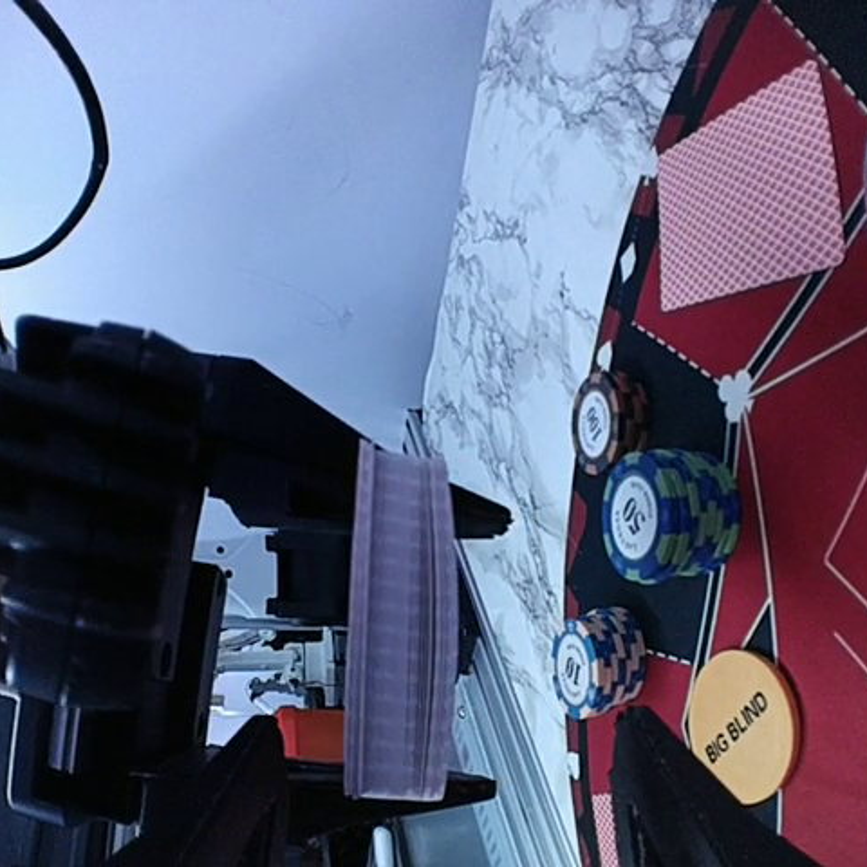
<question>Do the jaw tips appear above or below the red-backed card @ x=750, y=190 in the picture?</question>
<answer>In the picture, the jaw tips are below the red-backed card @ x=750, y=190.</answer>
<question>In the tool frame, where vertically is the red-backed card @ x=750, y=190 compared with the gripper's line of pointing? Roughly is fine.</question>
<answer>About 80 mm up.</answer>
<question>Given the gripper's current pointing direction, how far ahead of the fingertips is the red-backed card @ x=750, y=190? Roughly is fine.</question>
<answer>The red-backed card @ x=750, y=190 is 123 mm ahead.</answer>
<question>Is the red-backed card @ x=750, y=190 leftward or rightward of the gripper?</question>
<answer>I'm going with right.</answer>
